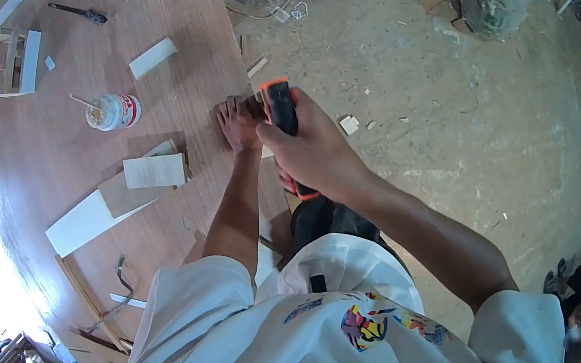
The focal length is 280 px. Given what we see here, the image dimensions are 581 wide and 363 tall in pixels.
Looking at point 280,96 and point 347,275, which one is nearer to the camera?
point 280,96

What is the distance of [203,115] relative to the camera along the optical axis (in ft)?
1.927

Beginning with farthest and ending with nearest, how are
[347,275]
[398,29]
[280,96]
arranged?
1. [398,29]
2. [347,275]
3. [280,96]

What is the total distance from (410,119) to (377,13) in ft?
1.917

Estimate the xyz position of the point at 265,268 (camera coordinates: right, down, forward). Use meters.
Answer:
(-0.059, 0.214, 0.652)

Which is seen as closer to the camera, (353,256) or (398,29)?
(353,256)

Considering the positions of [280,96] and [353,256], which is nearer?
[280,96]

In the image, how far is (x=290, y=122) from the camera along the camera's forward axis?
0.832ft

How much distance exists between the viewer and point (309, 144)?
23.2cm

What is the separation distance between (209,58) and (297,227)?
1.357ft

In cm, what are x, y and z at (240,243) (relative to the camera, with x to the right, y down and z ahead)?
(-6.4, 8.2, 35.1)

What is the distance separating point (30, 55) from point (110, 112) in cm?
53.2

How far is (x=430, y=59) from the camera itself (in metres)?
1.260

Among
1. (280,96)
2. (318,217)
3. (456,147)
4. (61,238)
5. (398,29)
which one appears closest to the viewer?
(280,96)

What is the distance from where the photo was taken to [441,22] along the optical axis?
3.975 ft

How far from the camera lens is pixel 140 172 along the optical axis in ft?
1.827

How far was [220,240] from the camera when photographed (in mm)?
339

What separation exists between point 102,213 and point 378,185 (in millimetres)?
695

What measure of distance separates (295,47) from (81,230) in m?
1.190

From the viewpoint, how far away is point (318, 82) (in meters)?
1.281

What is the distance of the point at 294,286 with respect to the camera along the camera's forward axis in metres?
0.476

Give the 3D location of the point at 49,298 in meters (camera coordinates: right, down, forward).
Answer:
(-0.963, 0.482, 0.714)

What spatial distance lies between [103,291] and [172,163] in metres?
0.563
